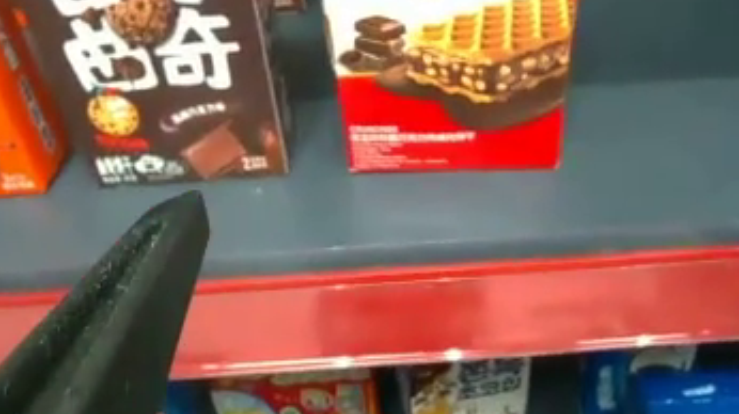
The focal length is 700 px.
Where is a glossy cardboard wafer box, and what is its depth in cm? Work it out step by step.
Position in the image: (456, 13)
Edges: (325, 19), (575, 19)
Size in the image = 575 - 325 = 250 px
Real size ≈ 9.6 cm
Distance from the camera = focal length · real size / size in the image = 700 · 9.6 / 250 = 26.9 cm
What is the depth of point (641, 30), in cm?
43.0
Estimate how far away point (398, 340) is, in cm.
28.7
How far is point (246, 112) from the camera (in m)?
0.295
